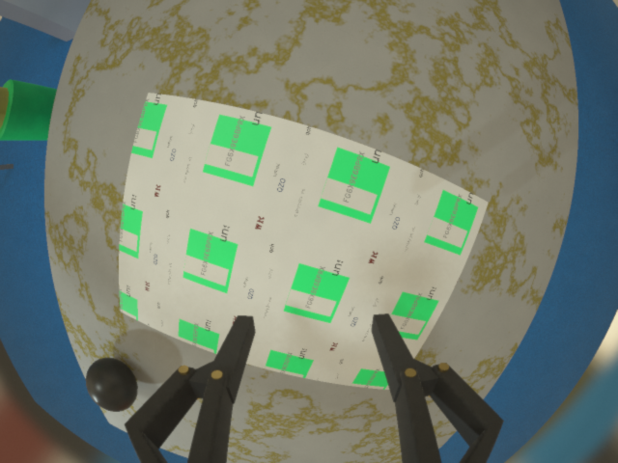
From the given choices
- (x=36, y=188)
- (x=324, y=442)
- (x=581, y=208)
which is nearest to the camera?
(x=324, y=442)

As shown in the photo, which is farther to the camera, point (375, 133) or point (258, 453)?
point (258, 453)

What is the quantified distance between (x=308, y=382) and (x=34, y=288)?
2469 millimetres

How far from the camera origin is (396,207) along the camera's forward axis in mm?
173

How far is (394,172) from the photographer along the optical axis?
0.547ft

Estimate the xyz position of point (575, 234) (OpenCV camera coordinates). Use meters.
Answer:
(1.891, 0.024, 1.026)

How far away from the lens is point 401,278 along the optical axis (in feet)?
0.610

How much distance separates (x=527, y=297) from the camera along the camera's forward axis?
19.7 cm

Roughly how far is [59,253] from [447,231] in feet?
1.304

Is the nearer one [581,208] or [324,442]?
[324,442]

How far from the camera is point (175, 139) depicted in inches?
6.26

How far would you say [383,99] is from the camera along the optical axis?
0.508 ft

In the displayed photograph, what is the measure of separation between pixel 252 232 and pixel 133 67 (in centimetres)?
18.3

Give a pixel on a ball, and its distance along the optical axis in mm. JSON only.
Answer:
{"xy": [111, 384], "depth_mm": 164}

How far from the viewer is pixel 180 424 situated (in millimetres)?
239

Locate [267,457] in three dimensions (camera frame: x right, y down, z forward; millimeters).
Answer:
(-61, 336, 255)

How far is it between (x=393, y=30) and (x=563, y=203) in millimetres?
255

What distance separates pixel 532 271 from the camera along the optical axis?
0.189 m
